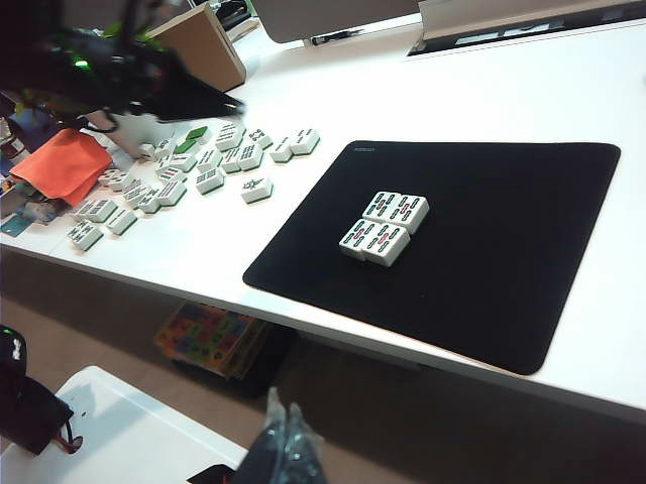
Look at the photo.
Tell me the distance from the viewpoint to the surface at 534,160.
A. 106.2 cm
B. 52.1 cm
B

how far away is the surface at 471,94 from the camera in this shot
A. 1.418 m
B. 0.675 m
B

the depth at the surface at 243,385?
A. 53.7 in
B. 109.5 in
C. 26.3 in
A

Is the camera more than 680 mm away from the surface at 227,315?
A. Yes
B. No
A

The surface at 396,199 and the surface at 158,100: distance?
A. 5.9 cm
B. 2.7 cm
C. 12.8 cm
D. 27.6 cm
D

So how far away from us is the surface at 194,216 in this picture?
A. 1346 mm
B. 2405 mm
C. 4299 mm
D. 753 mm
D

